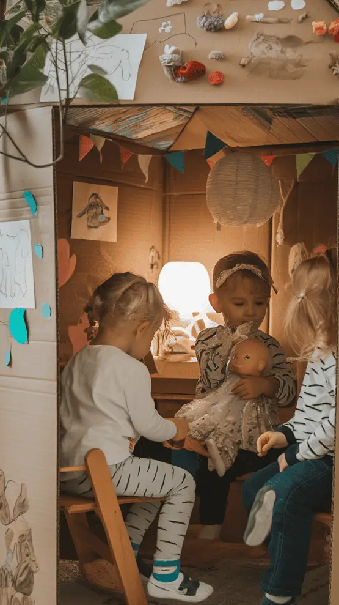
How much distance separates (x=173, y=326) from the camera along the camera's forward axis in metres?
3.08

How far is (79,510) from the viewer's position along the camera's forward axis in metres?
2.08

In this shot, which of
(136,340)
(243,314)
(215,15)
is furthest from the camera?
(243,314)

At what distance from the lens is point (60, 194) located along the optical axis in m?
2.73

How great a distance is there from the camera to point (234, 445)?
102 inches

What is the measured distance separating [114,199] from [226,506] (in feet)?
4.03

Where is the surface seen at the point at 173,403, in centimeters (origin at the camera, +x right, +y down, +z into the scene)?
(1, 40, 292)

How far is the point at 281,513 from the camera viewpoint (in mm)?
2034

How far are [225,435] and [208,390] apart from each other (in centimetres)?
27

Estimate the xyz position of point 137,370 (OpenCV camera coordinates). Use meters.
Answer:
(-0.10, 0.21, 2.26)

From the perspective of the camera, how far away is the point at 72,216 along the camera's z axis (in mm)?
2768

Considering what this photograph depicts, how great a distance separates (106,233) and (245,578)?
4.48 ft

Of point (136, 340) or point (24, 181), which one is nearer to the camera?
point (24, 181)

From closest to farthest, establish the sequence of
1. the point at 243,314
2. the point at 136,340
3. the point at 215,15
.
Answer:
the point at 215,15 < the point at 136,340 < the point at 243,314

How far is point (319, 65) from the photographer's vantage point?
184 cm

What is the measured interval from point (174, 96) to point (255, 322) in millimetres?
1239

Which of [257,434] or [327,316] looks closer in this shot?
[327,316]

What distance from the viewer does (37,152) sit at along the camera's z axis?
77.1 inches

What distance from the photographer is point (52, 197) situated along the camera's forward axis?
6.34ft

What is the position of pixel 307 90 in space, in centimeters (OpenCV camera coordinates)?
(34, -52, 184)

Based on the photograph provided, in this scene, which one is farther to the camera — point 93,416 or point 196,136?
point 196,136

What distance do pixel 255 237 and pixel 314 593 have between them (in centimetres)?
136

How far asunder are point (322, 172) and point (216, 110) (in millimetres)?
573
